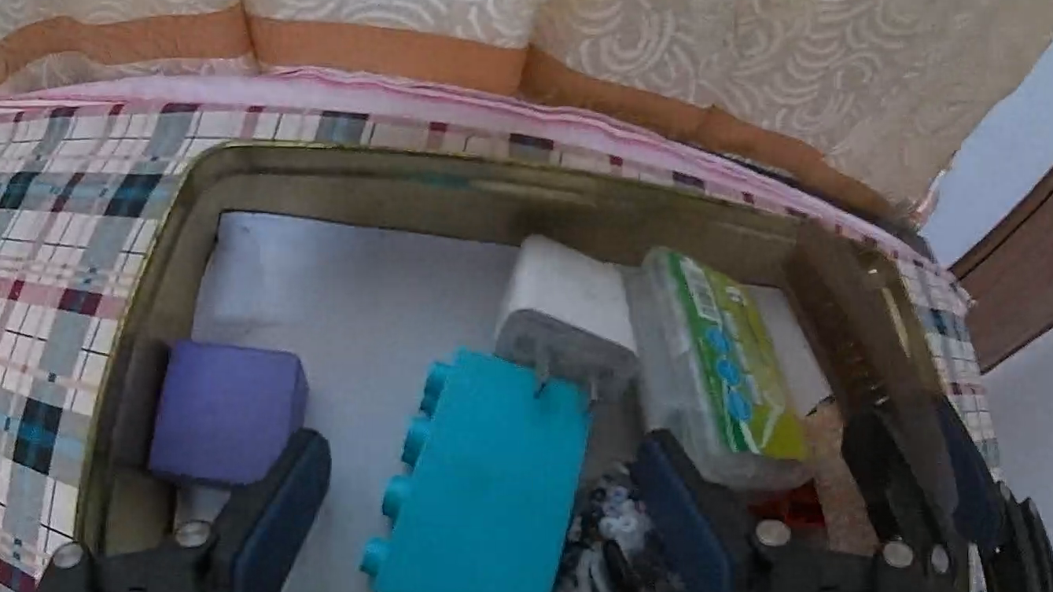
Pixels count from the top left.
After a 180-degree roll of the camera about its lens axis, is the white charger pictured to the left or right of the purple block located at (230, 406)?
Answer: left
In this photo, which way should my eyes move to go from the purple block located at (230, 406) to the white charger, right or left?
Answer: right
